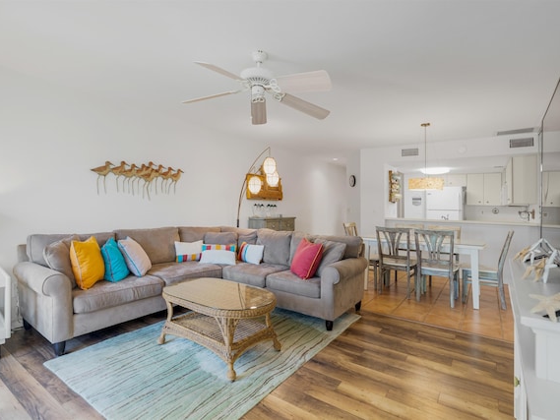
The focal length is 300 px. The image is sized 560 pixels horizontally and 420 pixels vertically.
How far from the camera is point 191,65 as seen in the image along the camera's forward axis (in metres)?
2.77

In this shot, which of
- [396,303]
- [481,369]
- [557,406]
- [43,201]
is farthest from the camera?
[396,303]

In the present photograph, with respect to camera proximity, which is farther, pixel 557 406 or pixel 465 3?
pixel 465 3

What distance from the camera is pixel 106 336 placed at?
2.85 m

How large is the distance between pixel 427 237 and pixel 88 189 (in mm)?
4199

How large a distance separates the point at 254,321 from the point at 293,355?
1.59ft

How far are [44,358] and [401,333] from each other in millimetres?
3093

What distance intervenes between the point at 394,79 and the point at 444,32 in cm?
79

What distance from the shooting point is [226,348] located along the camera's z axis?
7.27 ft

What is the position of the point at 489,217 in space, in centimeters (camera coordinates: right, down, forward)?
(496, 19, 723)

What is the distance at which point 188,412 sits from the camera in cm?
183

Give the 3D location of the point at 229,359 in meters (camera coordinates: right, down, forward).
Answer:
(-0.36, 1.08, 2.19)

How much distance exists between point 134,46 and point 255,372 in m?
2.72

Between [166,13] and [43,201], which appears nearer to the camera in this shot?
[166,13]

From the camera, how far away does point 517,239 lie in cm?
498

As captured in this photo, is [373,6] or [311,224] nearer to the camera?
[373,6]

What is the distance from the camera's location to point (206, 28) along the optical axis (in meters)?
2.19

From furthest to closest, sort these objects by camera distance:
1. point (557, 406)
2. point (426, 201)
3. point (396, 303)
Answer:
point (426, 201), point (396, 303), point (557, 406)

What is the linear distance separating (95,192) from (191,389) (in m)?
2.67

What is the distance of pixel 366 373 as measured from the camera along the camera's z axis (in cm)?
225

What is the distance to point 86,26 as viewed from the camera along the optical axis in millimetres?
2185

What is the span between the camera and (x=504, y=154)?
512 cm

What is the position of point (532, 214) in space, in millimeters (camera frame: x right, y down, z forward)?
(4857, 95, 5871)
